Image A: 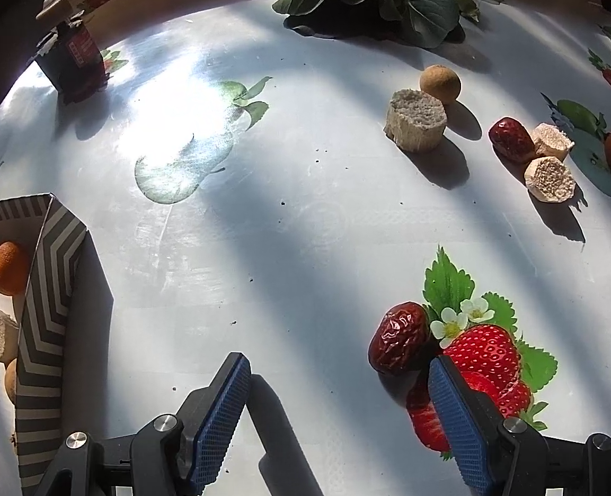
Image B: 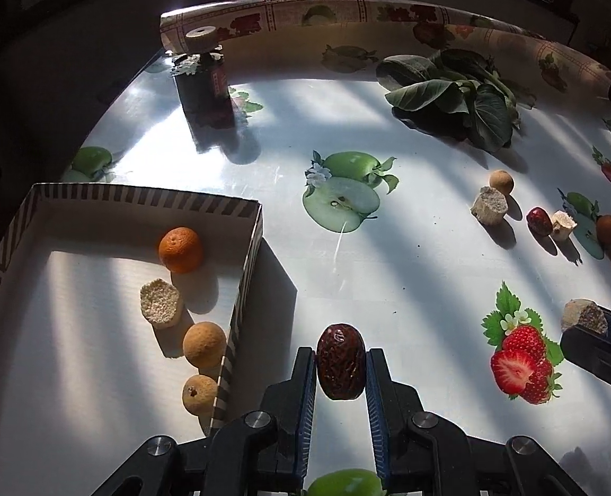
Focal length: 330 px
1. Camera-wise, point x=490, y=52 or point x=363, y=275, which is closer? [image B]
point x=363, y=275
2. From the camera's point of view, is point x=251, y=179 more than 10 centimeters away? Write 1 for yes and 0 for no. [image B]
1
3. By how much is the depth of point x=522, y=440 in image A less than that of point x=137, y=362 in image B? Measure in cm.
12.8 centimeters
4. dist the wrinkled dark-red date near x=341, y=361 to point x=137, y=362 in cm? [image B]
14.8 centimeters
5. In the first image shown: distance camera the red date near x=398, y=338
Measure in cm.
10.8 centimeters
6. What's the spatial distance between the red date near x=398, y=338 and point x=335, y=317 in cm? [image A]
2.9 centimeters
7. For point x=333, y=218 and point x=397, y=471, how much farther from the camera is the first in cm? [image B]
18.9 centimeters
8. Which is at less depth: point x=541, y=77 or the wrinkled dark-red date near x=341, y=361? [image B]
the wrinkled dark-red date near x=341, y=361
